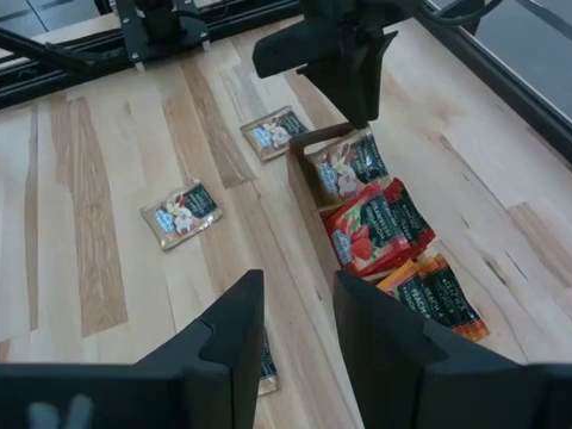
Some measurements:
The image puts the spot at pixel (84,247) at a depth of 0.415m.
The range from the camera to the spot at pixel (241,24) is 0.605m.
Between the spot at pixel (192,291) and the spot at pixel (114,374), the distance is 0.359m.
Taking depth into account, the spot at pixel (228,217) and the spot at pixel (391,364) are 0.364m apart.
